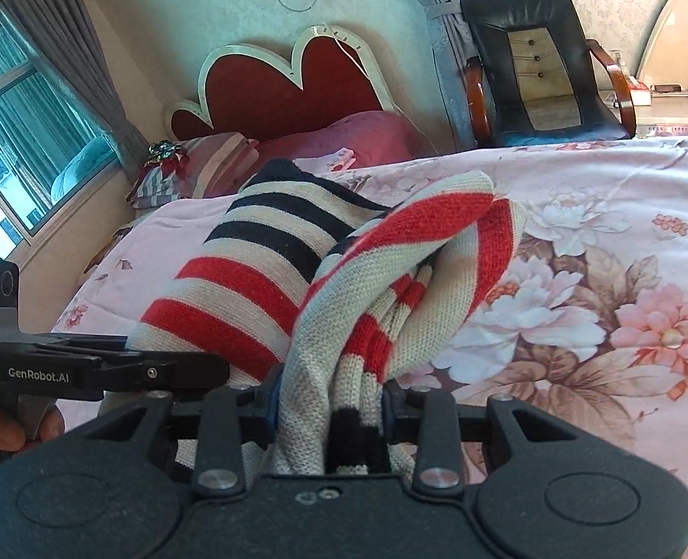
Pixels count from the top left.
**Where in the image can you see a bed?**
642,202

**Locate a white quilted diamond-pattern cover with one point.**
no white quilted diamond-pattern cover visible

